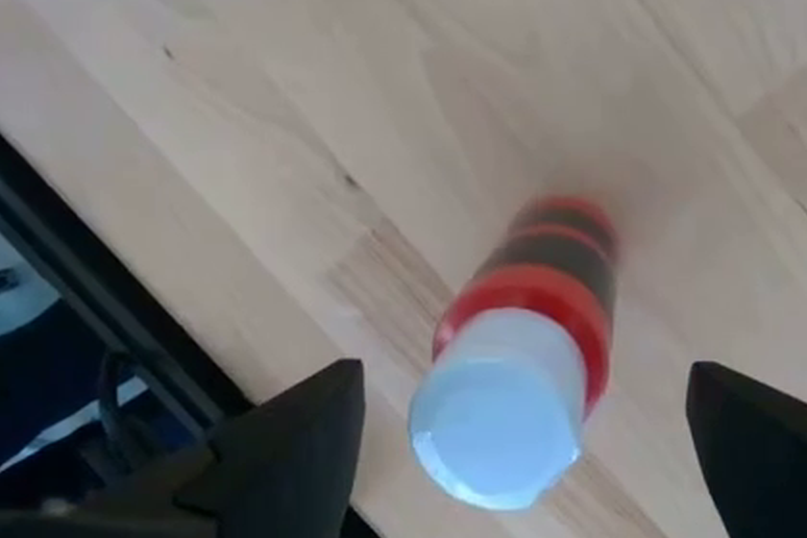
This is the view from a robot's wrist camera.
1. Would a ruler show the white cap at pixel (496, 414) as wider than 0.01 m? Reply YES or NO.
YES
